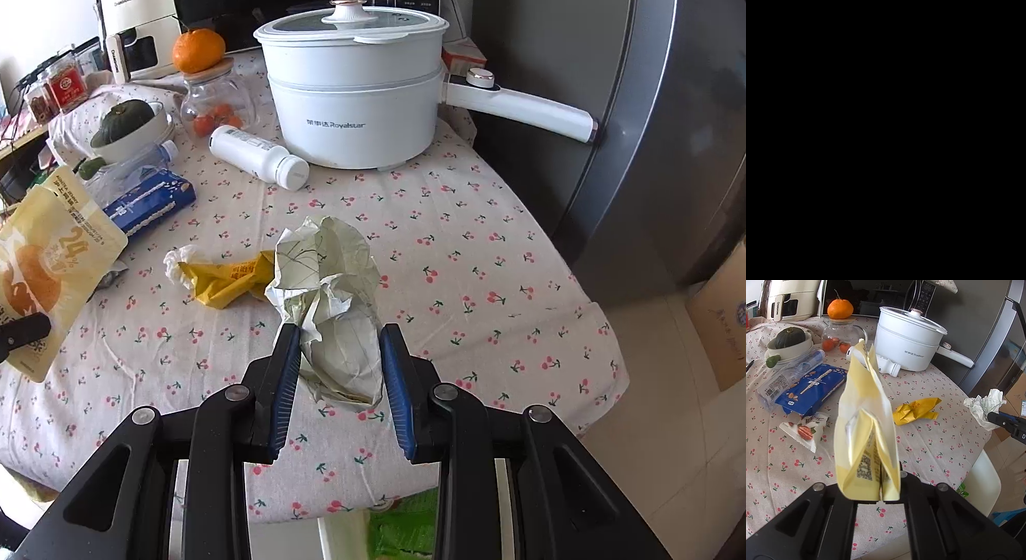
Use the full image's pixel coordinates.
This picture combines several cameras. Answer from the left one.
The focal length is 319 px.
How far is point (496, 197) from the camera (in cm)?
34.2
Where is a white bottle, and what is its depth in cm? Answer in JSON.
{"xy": [257, 155], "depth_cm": 36.2}
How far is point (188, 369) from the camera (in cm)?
23.6
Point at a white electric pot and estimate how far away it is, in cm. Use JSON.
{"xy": [354, 91], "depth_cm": 29.1}
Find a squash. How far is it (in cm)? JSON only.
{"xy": [133, 127], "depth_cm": 40.3}
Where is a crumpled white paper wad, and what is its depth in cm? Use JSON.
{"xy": [334, 296], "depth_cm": 11.0}
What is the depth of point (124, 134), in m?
0.40
